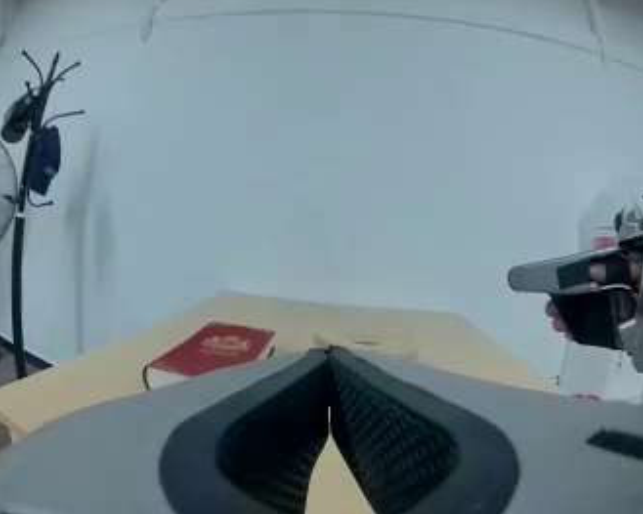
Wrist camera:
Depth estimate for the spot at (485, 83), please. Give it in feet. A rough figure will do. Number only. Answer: 4
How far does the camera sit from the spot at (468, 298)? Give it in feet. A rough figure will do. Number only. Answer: 4
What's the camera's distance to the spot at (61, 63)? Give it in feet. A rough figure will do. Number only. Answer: 4
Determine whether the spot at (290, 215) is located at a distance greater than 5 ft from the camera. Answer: no
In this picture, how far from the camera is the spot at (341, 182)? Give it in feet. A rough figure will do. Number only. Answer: 4
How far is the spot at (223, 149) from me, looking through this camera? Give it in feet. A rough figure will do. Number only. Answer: 4
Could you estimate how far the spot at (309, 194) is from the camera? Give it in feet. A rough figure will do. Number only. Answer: 4
